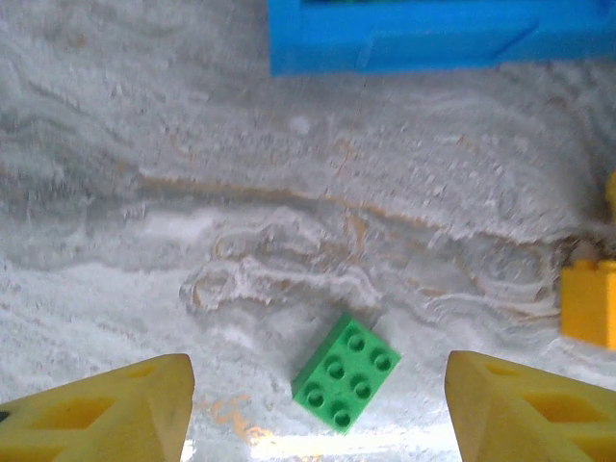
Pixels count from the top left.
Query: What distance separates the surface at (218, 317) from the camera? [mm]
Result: 195
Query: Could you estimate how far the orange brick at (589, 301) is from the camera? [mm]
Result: 195
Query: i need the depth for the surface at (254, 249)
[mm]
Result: 197
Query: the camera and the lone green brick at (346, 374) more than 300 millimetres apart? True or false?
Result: False
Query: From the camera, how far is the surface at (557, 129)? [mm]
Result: 215
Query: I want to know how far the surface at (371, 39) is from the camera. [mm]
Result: 157
